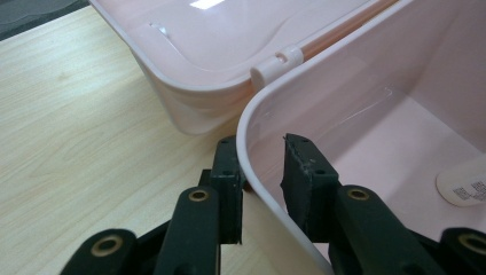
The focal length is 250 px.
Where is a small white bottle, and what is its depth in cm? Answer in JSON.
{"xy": [461, 180], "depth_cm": 19.1}
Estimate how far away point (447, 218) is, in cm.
19.7
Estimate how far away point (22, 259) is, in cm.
17.3
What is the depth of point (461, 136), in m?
0.23
